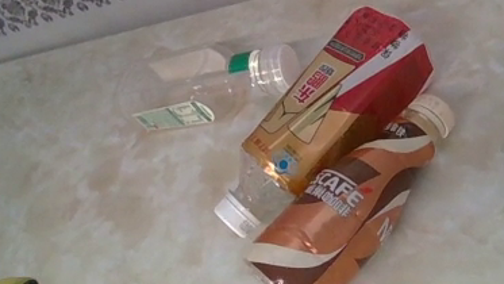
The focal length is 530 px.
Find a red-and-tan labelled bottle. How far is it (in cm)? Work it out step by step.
Position in the image: (311, 252)
Edge pixels: (328, 169), (392, 226)
Size in the image = √((392 − 328)² + (226 − 169)²) = 86 px
Actual size ≈ 5.1 cm
Distance from the camera = focal length × actual size / size in the image = 530 × 5.1 / 86 = 31.4 cm
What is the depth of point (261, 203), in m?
0.359
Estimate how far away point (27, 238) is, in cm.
49.4
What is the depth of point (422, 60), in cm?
37.4
